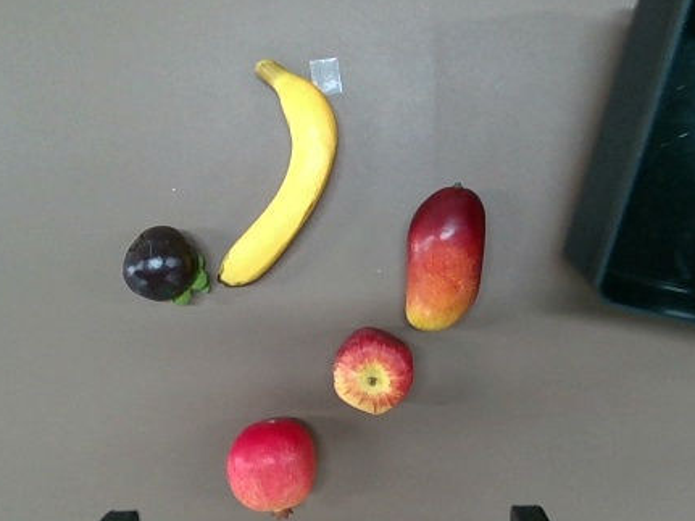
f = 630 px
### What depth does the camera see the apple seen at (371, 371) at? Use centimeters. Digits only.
50.5

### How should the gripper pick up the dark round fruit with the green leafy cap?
Close the fingers gently around the sides of its round body, keeping clear of the leafy cap.

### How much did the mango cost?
I can't tell the mango's price from a photo.

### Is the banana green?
No, it's yellow.

